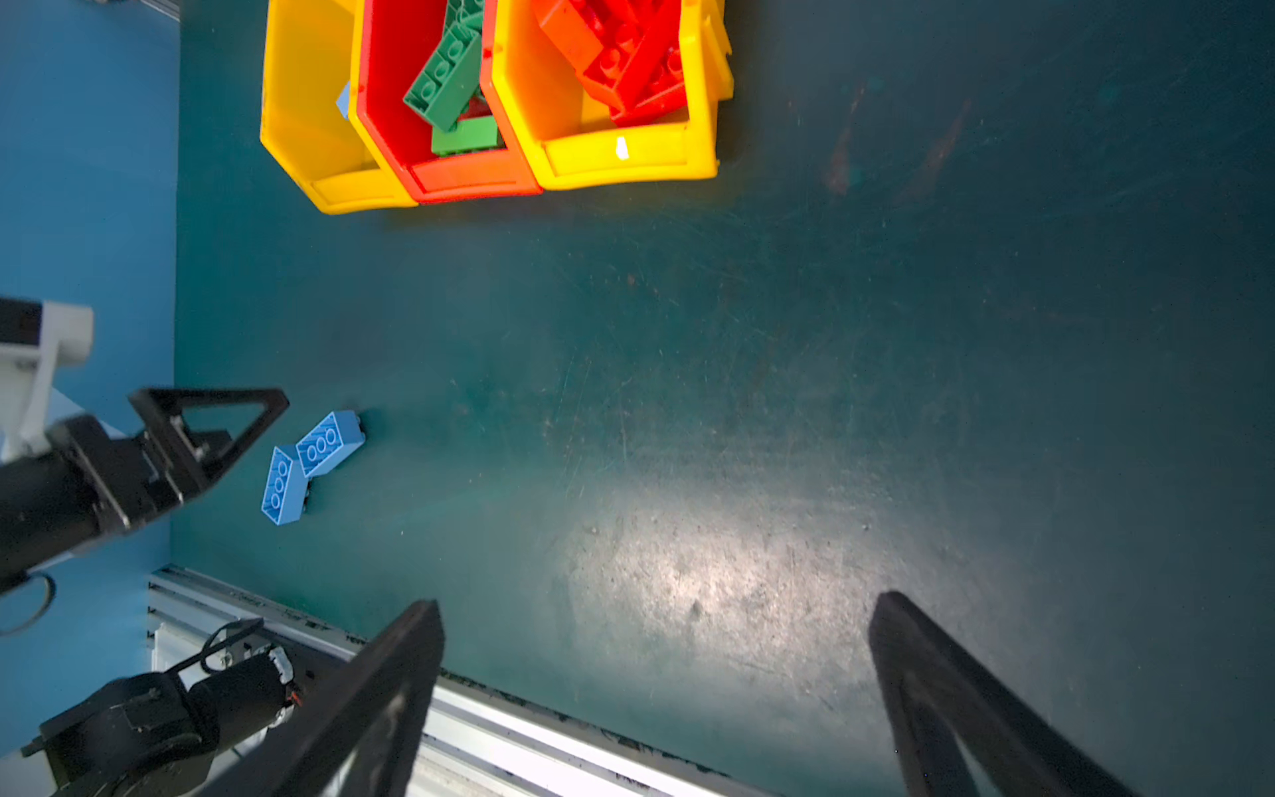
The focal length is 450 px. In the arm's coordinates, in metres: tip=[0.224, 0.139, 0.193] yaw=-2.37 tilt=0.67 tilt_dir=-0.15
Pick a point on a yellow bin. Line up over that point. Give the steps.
Yellow bin: pixel (578, 147)
Spot straight below the gripper: (768, 482)
Error right in the image: about -0.099 m
Error up in the image: about 0.185 m
Image right, in the arm's axes = (cos(yaw), sin(yaw)) = (cos(-2.37), sin(-2.37)) = (-0.717, -0.697)
Image up, in the arm's axes = (-sin(yaw), cos(yaw)) = (0.697, -0.717)
Move = error right * image right + error up * image up = -0.099 * (-0.717, -0.697) + 0.185 * (0.697, -0.717) = (0.200, -0.064) m
New position = tip + move = (0.224, 0.139) + (0.200, -0.064) = (0.424, 0.075) m
Length of the move = sqrt(0.200^2 + (-0.064)^2) = 0.210 m
Lined up to begin with (within 0.02 m)? 0.210 >= 0.02, so no
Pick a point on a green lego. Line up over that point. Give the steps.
Green lego: pixel (475, 134)
Spot straight below the gripper: (768, 482)
Error right in the image: about -0.190 m
Error up in the image: about 0.219 m
Image right, in the arm's axes = (cos(yaw), sin(yaw)) = (cos(-2.37), sin(-2.37)) = (-0.717, -0.697)
Image up, in the arm's axes = (-sin(yaw), cos(yaw)) = (0.697, -0.717)
Move = error right * image right + error up * image up = -0.190 * (-0.717, -0.697) + 0.219 * (0.697, -0.717) = (0.289, -0.025) m
New position = tip + move = (0.224, 0.139) + (0.289, -0.025) = (0.513, 0.114) m
Length of the move = sqrt(0.289^2 + (-0.025)^2) = 0.290 m
Lined up to begin with (within 0.02 m)? 0.290 >= 0.02, so no
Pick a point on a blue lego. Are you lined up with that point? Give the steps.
Blue lego: pixel (334, 438)
Spot straight below the gripper: (768, 482)
Error right in the image: about -0.372 m
Error up in the image: about 0.013 m
Image right, in the arm's axes = (cos(yaw), sin(yaw)) = (cos(-2.37), sin(-2.37)) = (-0.717, -0.697)
Image up, in the arm's axes = (-sin(yaw), cos(yaw)) = (0.697, -0.717)
Move = error right * image right + error up * image up = -0.372 * (-0.717, -0.697) + 0.013 * (0.697, -0.717) = (0.276, 0.250) m
New position = tip + move = (0.224, 0.139) + (0.276, 0.250) = (0.500, 0.389) m
Length of the move = sqrt(0.276^2 + 0.250^2) = 0.372 m
Lined up (within 0.02 m)? 0.372 >= 0.02, so no
